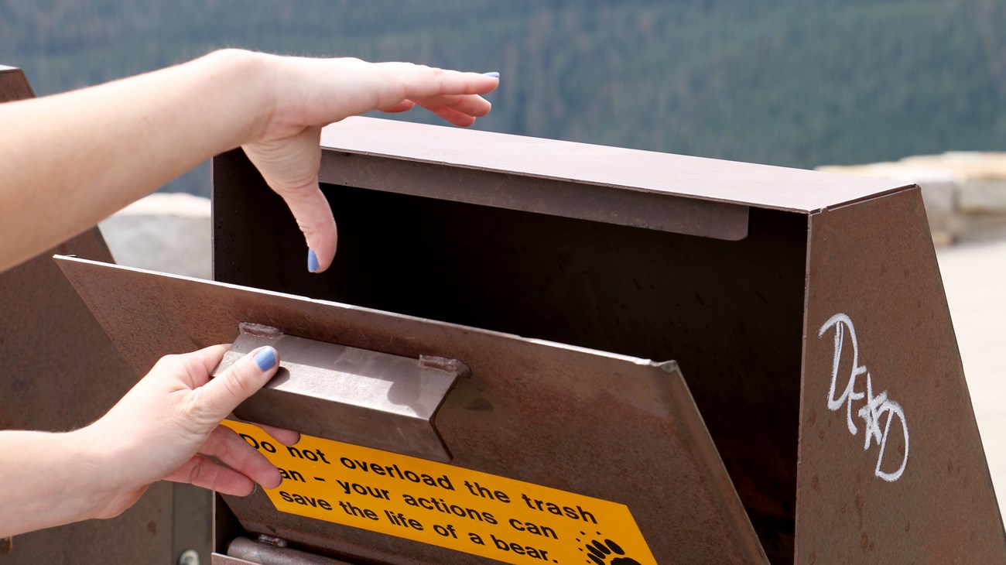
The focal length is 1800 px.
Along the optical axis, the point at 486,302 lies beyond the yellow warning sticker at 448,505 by 0.35 metres.
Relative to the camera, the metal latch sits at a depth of 1.16 metres.
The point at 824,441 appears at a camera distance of 1.17 metres.
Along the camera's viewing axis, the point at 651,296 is 1.54 metres out.
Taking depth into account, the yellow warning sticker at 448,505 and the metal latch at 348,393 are 0.17 metres apart.
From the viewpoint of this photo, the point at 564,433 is 1.15 metres away.
